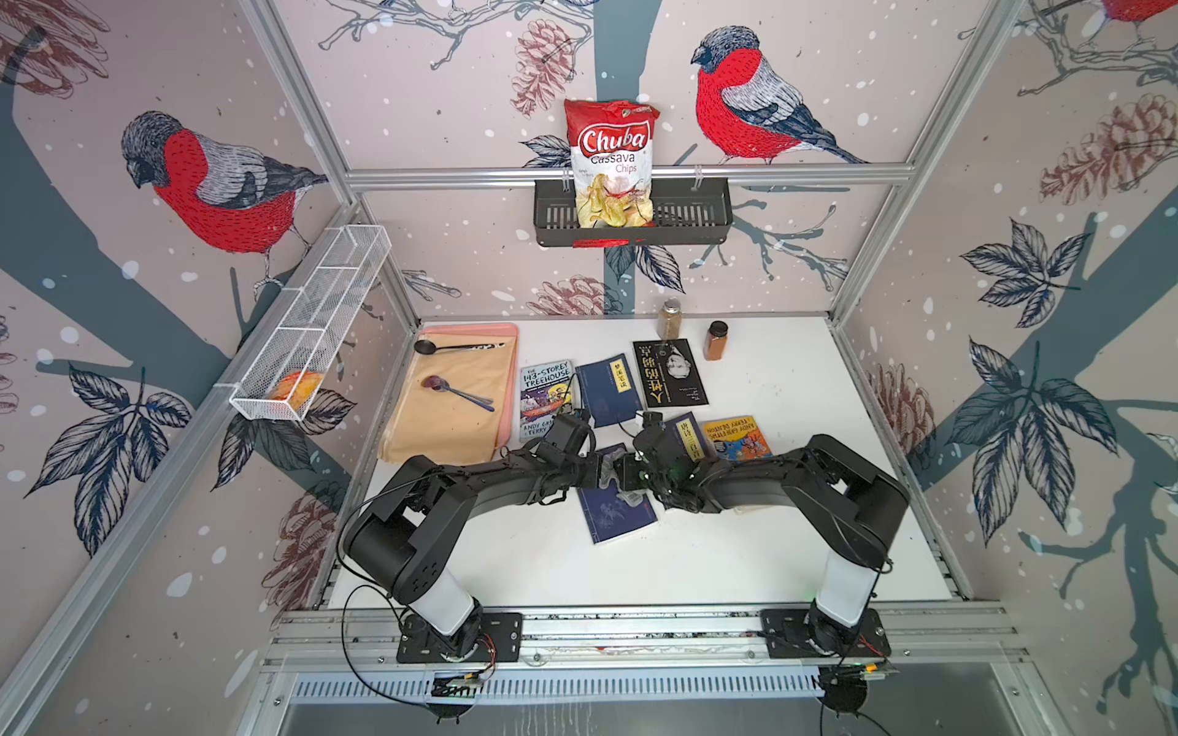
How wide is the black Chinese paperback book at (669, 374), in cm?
14.5
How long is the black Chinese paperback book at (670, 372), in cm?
20.5
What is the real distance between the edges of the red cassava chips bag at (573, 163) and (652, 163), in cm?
15.2
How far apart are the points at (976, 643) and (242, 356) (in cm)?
126.3
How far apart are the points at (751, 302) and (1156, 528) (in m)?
0.834
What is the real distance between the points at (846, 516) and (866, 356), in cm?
81.7
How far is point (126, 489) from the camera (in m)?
0.535
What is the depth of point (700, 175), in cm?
91.9
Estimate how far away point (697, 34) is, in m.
0.793
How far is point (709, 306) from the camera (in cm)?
125.5
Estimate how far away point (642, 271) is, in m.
1.198
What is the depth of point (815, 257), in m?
1.174
